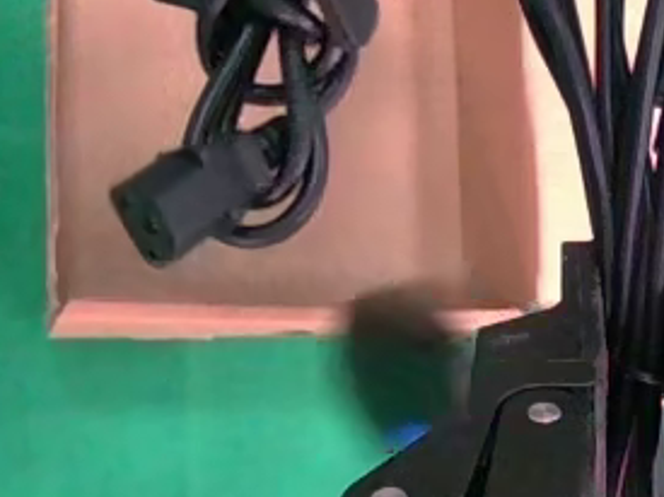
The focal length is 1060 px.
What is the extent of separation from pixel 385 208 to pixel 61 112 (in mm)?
128

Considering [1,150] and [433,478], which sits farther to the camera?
[1,150]

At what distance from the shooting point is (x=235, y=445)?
423 mm

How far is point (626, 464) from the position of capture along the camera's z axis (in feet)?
0.459

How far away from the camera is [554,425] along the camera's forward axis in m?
0.109

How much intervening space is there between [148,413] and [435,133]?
0.166m

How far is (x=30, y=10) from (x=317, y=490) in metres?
0.213

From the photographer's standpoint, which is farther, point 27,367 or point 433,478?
point 27,367

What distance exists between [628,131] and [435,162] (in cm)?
32.4

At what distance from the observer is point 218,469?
16.49 inches

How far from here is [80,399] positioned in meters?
0.411

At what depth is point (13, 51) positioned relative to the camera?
1.399 ft

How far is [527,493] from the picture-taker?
0.323ft

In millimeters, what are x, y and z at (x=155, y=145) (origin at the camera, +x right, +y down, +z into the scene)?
(-64, -39, 429)

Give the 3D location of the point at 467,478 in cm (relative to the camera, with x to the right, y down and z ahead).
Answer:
(1.4, 2.3, 10.5)

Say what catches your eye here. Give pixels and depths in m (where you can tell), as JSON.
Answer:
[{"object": "box floor", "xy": [443, 117], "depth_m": 0.467}, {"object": "cord", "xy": [233, 153]}]

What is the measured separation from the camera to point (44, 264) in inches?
16.41
